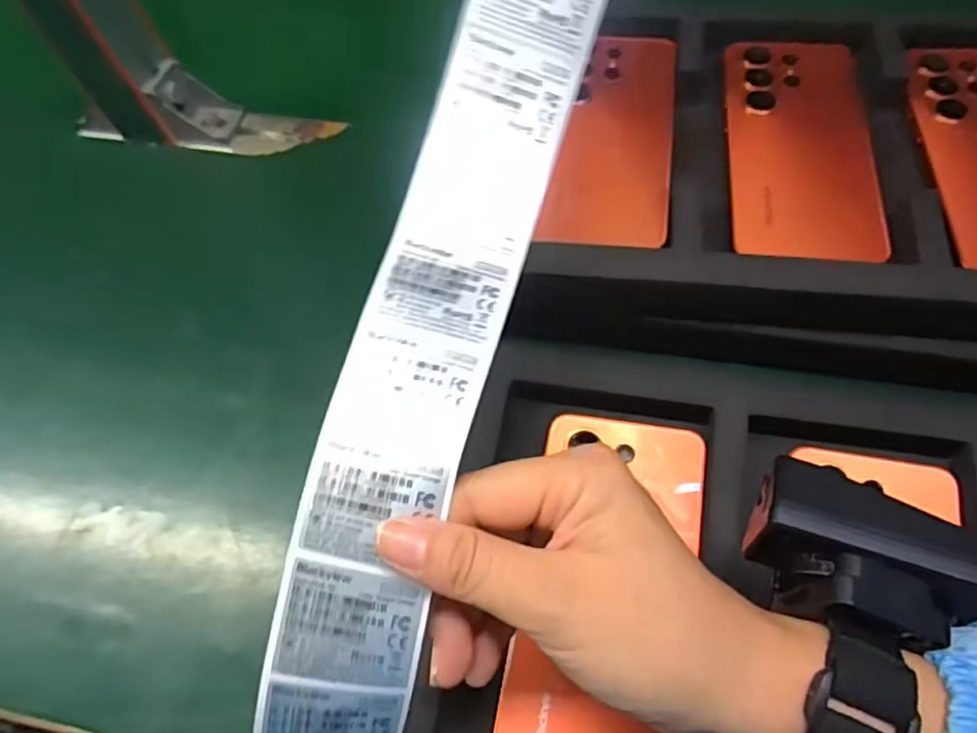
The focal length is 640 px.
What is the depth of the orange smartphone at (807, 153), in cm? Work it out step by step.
Opposite edges: (807, 42), (807, 258)
Physical size parallel to the image plane ≈ 12.0 cm
Apparent size = 258 - 42 = 216 px
Depth = focal length * physical size / apparent size = 640 * 12.0 / 216 = 35.6 cm
